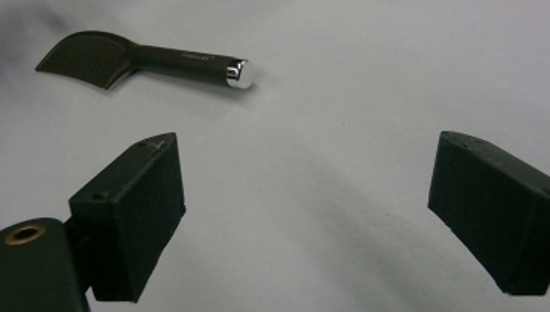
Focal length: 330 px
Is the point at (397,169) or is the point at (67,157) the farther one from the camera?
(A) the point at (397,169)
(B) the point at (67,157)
(B)
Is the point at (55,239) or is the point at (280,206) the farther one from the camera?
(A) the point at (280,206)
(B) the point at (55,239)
(A)
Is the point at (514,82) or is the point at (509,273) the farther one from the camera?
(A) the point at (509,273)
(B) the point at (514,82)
(B)
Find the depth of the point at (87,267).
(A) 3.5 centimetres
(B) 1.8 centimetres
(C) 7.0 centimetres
(C)
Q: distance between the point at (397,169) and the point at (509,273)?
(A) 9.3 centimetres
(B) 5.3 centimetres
(A)
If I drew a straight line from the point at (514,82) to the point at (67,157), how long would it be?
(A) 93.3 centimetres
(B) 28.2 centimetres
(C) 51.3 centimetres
(B)
